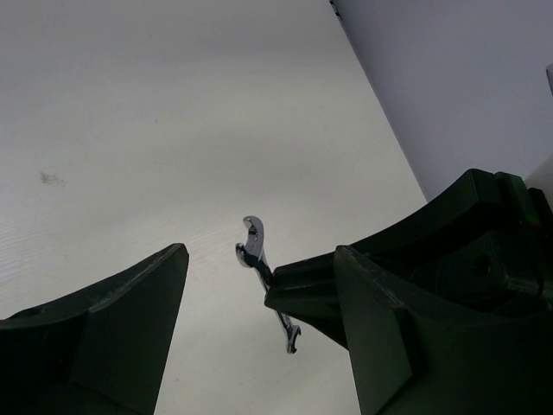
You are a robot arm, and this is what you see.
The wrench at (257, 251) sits 16.2 centimeters from the camera.
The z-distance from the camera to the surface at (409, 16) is 66.4 centimeters.
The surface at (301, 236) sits 49.4 centimeters from the camera.
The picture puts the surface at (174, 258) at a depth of 13.1 centimeters.
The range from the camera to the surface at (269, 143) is 51.1 centimeters.
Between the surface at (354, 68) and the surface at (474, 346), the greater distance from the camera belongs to the surface at (354, 68).
